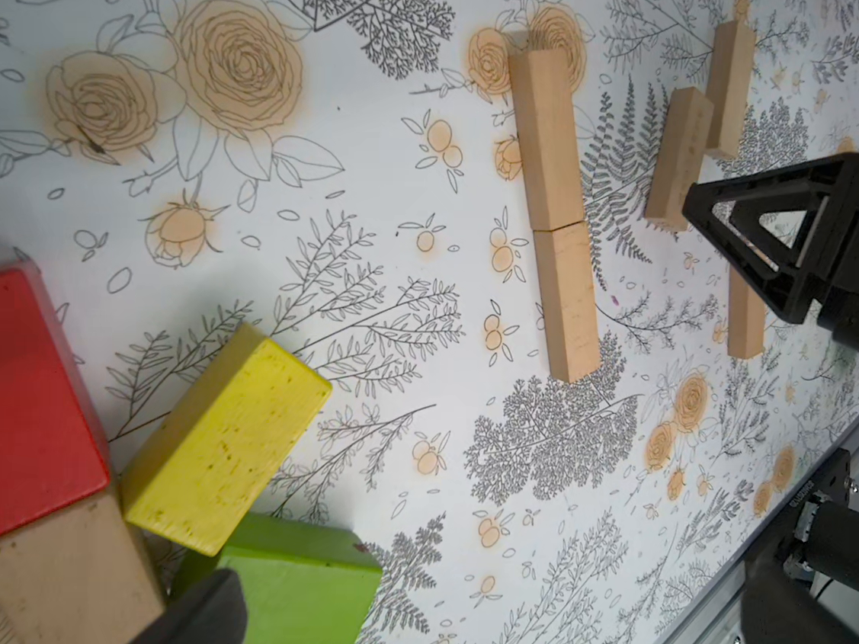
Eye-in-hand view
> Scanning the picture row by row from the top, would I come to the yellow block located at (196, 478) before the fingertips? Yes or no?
Yes.
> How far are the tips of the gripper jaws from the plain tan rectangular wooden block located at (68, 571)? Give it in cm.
11.7 centimeters, roughly.
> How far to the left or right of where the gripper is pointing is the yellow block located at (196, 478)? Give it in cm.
8.4 centimeters to the left.
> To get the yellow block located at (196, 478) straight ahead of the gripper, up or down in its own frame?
It's down in the gripper's frame.
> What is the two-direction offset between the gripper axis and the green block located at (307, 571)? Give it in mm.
Move 60 millimeters to the left and 67 millimeters down.
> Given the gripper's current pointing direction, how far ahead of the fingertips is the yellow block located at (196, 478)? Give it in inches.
Approx. 1.9 inches.
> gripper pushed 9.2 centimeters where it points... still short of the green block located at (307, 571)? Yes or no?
No
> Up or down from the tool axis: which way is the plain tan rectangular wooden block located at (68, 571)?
It's down in the gripper's frame.
